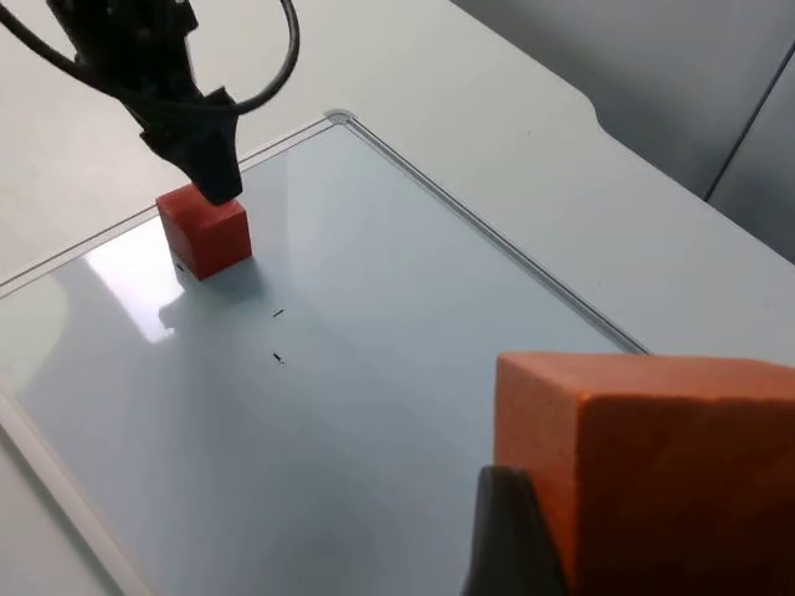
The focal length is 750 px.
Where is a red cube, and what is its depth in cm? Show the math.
Position in the image: (208, 236)
Endpoints: (190, 185), (223, 268)
Apparent span = √((223 - 190)² + (268 - 185)²) = 89 px
Real span ≈ 6.8 cm
Depth = focal length × real span / apparent span = 750 × 6.8 / 89 = 57.3 cm
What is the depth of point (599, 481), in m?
0.091
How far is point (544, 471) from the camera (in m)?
0.105
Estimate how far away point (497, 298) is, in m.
0.616
